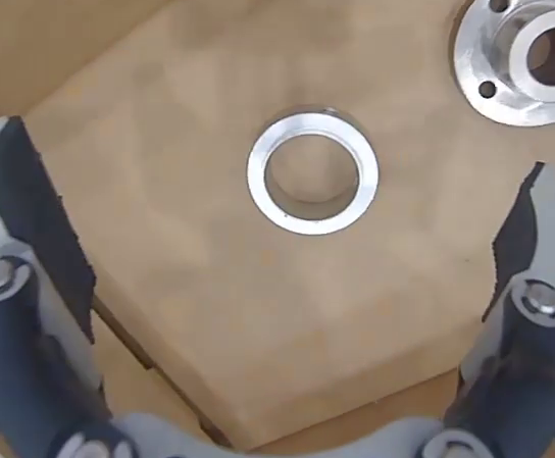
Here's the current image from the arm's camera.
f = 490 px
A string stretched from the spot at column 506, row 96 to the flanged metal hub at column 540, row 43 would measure 2.1 centimeters.
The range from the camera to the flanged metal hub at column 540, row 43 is 15.6 centimeters.
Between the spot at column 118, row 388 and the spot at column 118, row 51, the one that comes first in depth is the spot at column 118, row 51.
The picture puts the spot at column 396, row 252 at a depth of 20.7 centimeters.
